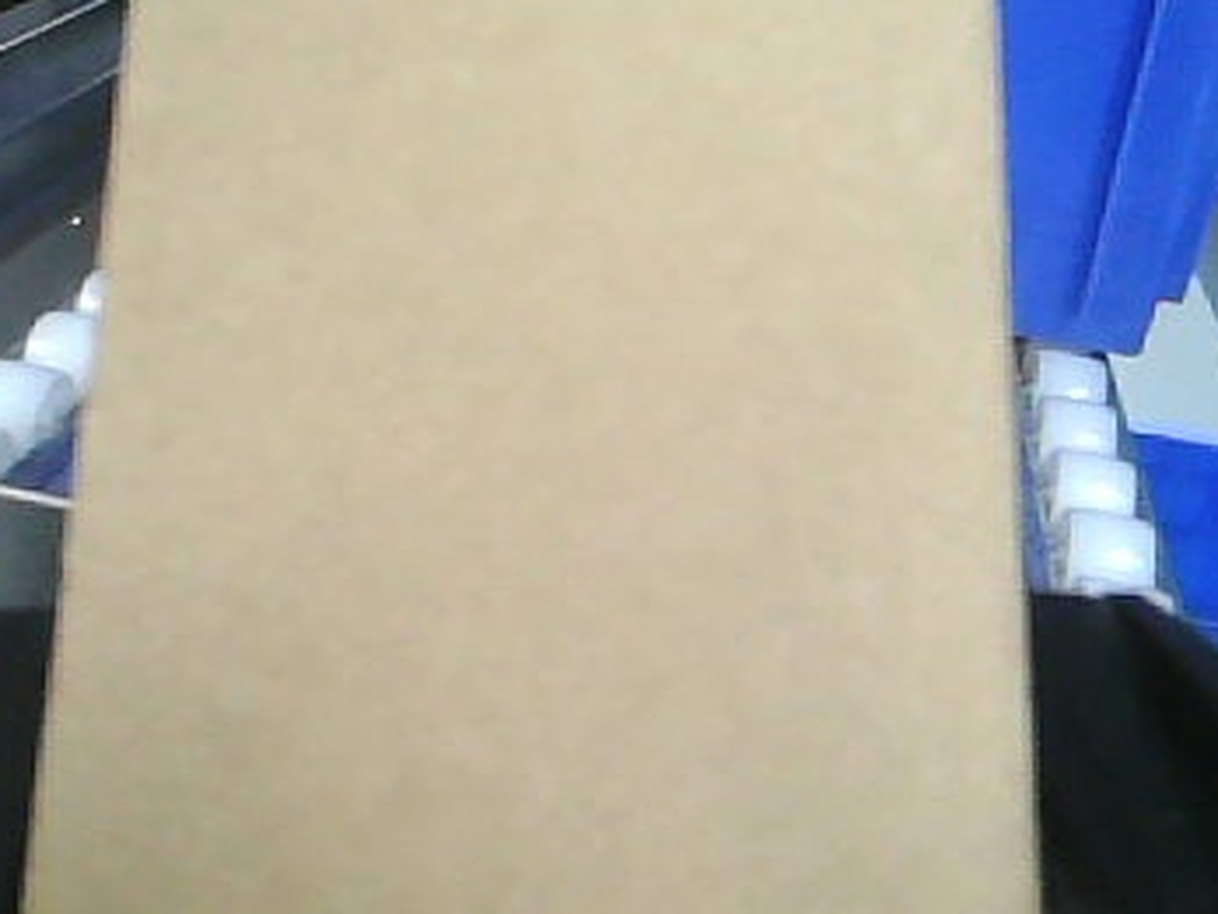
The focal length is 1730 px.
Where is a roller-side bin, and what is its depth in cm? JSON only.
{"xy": [1160, 22], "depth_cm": 54.5}
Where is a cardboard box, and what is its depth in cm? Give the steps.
Location: (547, 337)
Endpoints: (110, 297), (1006, 297)
Span in the image = 1006 - 110 = 896 px
Actual span ≈ 4.6 cm
Distance = focal length × actual span / span in the image = 1730 × 4.6 / 896 = 8.9 cm
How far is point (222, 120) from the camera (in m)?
0.090
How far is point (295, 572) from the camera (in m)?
0.086
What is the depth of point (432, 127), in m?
0.089
